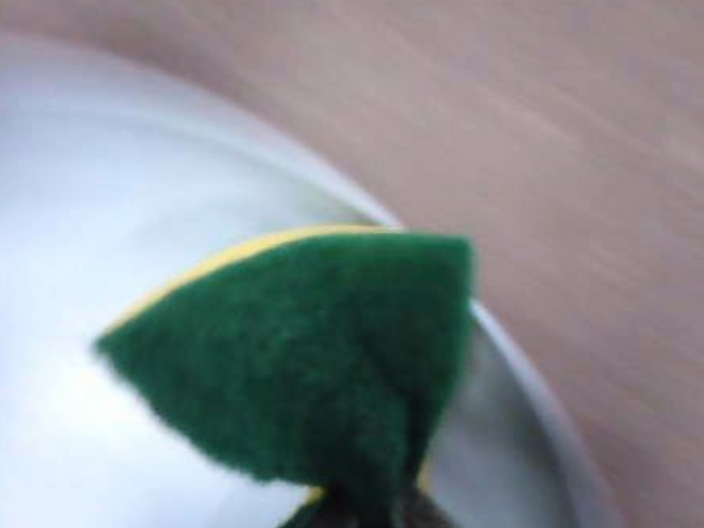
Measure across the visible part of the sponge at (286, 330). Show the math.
Physical span: about 5.1 cm
Edges: (240, 467), (321, 230)
Apparent span = sqrt((321 - 240)^2 + (467 - 230)^2) = 250 px
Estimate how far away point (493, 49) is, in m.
0.361
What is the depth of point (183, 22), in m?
0.338
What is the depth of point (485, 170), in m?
0.338
